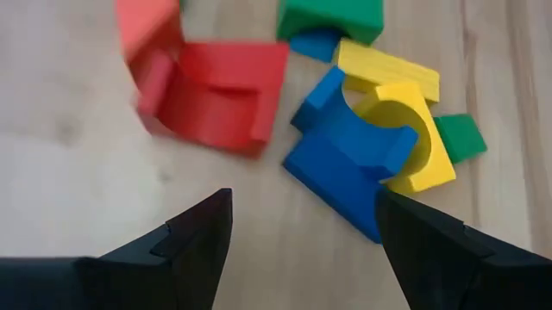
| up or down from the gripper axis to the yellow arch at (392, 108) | up |
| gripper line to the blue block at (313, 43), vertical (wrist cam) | up: 6.3 centimetres |
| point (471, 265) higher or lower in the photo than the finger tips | lower |
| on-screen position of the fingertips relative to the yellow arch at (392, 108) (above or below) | below |
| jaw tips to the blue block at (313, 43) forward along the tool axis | 9.0 centimetres |
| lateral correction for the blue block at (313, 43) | right |
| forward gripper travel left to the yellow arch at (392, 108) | 5.7 centimetres |
